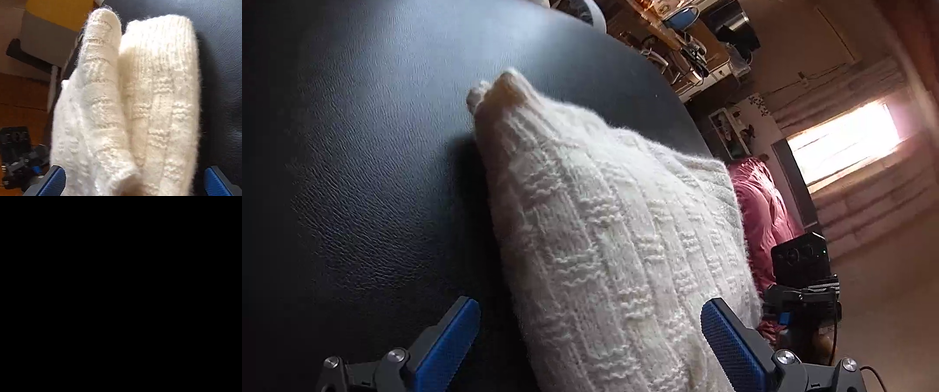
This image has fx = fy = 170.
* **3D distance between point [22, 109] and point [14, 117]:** 0.12 meters
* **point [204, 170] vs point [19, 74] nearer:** Point [204, 170]
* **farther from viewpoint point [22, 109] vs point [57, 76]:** Point [22, 109]
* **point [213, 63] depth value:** 0.14 meters
